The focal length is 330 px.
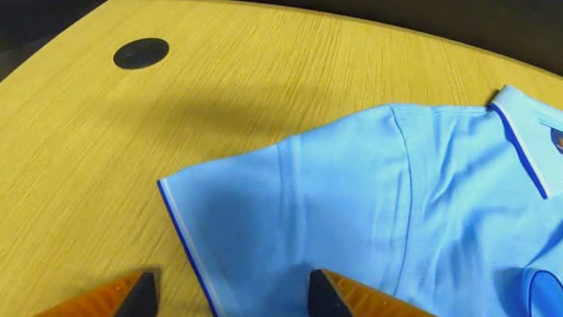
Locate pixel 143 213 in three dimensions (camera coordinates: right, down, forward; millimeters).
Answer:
(-77, 37, 172)

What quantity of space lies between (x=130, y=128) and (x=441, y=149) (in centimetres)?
21.9

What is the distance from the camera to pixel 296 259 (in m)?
0.163

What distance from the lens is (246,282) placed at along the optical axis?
152mm

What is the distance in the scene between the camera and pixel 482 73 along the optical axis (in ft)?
0.876

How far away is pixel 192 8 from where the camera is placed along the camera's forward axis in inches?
12.41

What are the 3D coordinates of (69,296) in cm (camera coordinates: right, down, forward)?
(-10.8, 8.8, 13.4)

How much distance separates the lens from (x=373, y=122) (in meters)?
0.224

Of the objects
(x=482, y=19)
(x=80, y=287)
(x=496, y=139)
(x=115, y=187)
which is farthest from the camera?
(x=482, y=19)

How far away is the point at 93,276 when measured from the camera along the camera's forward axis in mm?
144

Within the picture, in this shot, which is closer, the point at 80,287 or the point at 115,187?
the point at 80,287

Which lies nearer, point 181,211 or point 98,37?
point 181,211

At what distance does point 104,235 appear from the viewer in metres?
0.160

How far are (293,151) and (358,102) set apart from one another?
71 mm

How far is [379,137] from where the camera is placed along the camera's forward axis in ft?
0.712

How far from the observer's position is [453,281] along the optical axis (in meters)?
0.151

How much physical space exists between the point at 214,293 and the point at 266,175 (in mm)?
83

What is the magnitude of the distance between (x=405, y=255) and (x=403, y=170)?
2.51 inches

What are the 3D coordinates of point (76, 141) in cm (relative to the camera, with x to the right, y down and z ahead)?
(-14.3, -1.1, 19.6)

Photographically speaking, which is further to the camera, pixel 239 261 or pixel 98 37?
pixel 98 37

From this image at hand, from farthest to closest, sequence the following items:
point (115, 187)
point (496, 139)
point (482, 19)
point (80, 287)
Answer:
point (482, 19)
point (496, 139)
point (115, 187)
point (80, 287)

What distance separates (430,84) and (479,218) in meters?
0.135

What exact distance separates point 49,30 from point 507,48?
597 millimetres
